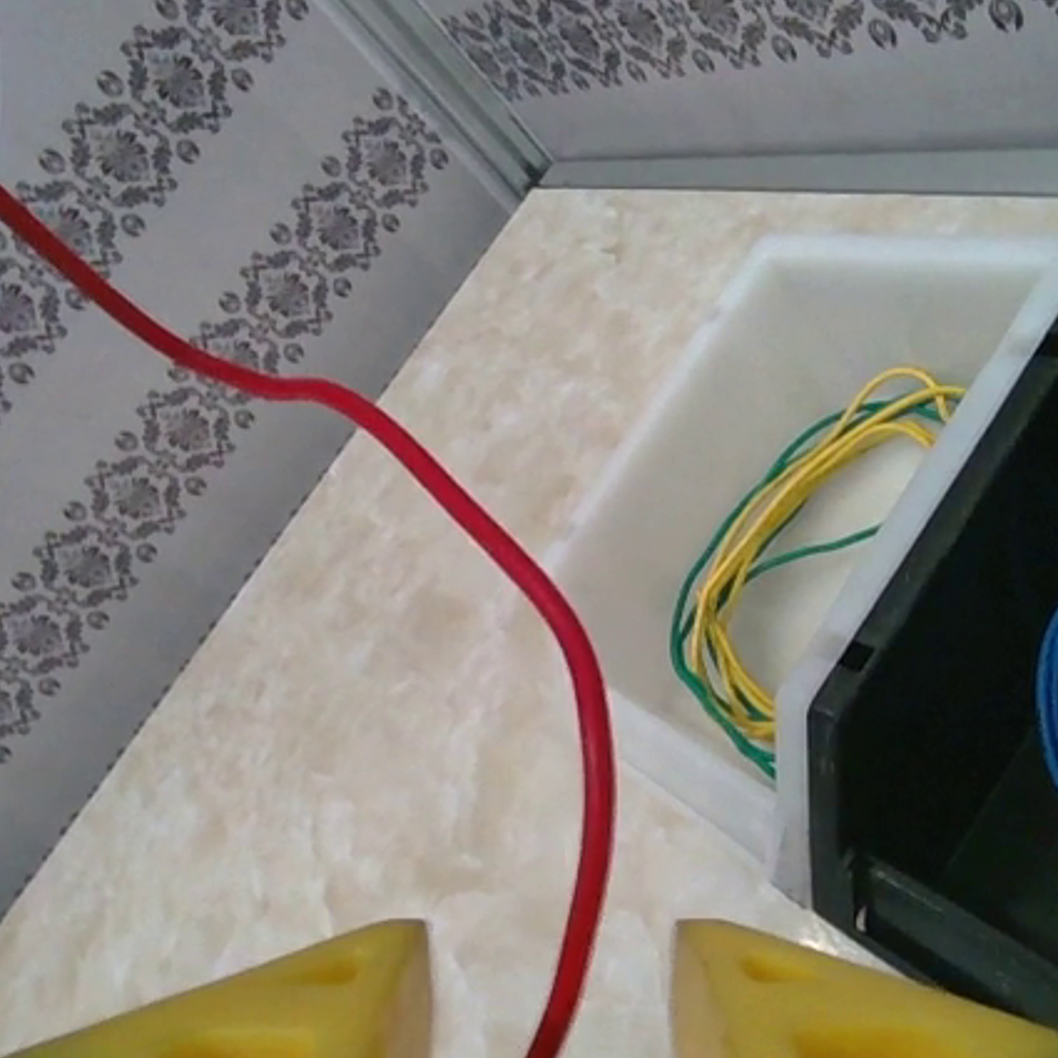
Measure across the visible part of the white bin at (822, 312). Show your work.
True size ≈ 17.9 cm
Edges: (658, 780), (899, 236)
Size in the image = √((899 - 658)² + (780 - 236)²) = 595 px
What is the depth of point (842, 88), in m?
0.457
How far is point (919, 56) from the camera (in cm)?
41.0
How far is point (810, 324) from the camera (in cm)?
33.8
